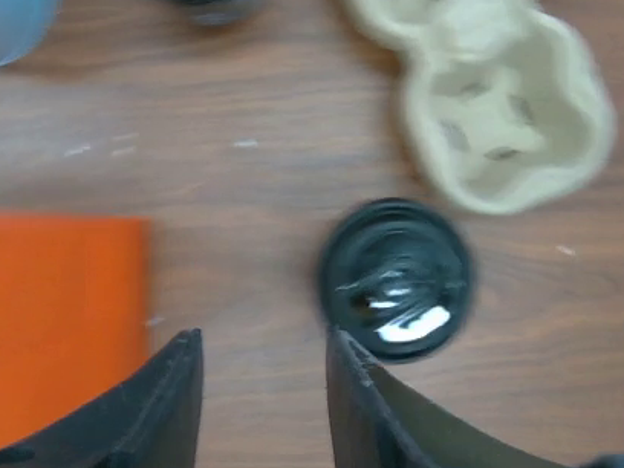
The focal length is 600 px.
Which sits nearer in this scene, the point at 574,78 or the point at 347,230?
the point at 347,230

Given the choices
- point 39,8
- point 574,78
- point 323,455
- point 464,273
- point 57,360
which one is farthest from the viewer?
point 323,455

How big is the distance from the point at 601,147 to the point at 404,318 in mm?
157

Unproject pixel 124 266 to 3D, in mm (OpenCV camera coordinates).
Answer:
(-114, 20, 358)

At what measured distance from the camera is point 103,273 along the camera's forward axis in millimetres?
317

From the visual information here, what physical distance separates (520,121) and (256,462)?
0.29 m

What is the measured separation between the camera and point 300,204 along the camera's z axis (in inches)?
16.54

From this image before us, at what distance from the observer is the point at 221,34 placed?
1.354 feet

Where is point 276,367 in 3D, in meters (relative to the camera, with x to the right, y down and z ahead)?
(-0.026, 0.095, 0.425)

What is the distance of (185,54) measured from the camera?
1.353ft

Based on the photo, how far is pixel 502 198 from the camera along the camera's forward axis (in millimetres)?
359

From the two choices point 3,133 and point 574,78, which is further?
point 3,133

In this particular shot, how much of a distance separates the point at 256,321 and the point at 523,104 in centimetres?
22.7

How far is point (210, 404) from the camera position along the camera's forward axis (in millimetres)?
424

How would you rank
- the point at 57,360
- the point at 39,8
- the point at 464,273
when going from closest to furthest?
the point at 57,360, the point at 464,273, the point at 39,8

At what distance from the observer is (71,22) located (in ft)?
1.34

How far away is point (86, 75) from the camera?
410 millimetres

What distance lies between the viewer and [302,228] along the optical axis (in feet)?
1.38

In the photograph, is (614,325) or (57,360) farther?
(614,325)

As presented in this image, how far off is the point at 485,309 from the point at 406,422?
35.9cm

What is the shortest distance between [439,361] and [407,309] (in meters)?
0.13

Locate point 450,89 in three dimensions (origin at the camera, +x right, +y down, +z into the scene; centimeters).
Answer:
(8.4, -8.8, 37.9)

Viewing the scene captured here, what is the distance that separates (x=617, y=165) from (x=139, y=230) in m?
0.33
